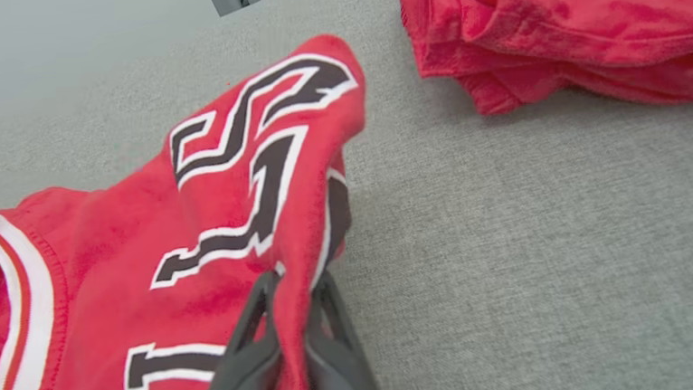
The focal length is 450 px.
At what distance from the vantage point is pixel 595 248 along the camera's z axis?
157 millimetres

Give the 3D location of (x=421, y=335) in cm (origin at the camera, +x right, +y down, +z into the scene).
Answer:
(2.5, 4.7, 15.0)

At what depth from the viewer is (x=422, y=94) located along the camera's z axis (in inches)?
8.76

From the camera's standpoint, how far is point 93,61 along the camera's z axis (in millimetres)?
657

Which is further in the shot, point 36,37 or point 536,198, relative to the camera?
point 36,37

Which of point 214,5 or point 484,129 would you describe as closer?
point 484,129

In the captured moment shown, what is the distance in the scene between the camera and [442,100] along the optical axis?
21.7 cm

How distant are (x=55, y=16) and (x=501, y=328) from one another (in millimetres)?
716

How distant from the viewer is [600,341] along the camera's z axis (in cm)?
13.9

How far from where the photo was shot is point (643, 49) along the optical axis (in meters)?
0.165

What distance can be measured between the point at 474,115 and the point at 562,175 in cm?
4.7

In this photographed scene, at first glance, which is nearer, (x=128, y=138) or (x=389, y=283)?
(x=389, y=283)

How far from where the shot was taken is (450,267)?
0.163 m

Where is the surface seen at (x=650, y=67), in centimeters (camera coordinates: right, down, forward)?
(10.6, -4.4, 17.4)

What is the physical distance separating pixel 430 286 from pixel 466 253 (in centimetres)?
1.8

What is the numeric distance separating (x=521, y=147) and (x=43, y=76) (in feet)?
2.401

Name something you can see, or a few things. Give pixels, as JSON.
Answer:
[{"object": "cloth", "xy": [215, 226]}]

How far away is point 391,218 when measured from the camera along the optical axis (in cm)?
18.1
